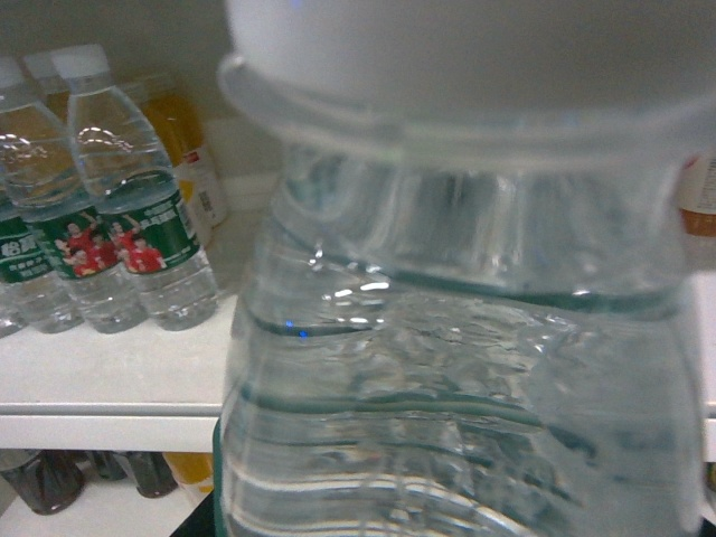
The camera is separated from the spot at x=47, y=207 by 34 centimetres.
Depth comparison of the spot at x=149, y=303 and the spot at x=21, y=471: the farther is the spot at x=21, y=471.
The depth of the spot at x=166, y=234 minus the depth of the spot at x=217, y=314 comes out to -6 centimetres.
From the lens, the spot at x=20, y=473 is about 55 centimetres away.
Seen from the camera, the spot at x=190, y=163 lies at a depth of 51 centimetres.
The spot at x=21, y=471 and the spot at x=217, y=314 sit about 38 centimetres from each other.
